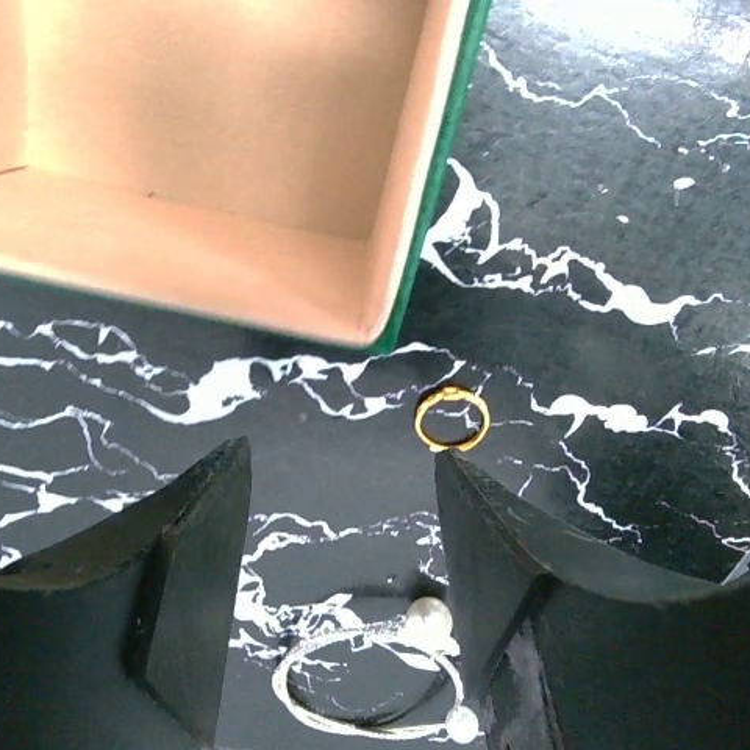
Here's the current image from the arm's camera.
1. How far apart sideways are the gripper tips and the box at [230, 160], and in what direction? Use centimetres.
2.7 cm left
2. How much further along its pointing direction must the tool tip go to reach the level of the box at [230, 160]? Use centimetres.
4.5 cm
